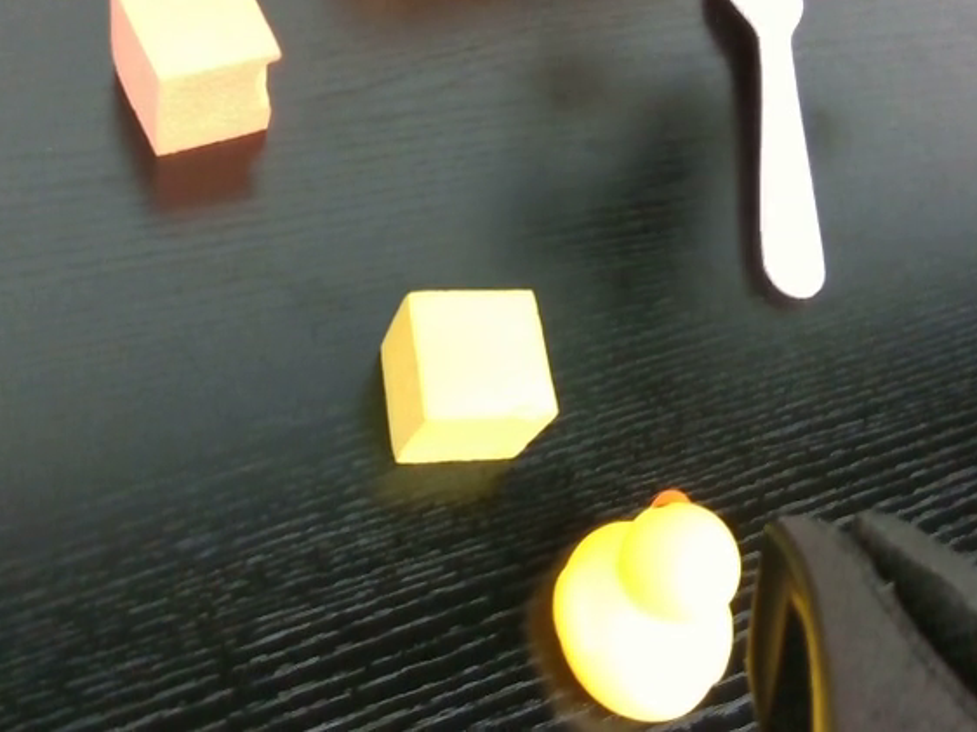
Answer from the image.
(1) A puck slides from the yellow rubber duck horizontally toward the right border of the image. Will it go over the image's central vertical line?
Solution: no
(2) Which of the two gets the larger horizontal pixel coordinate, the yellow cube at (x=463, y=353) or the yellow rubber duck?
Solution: the yellow rubber duck
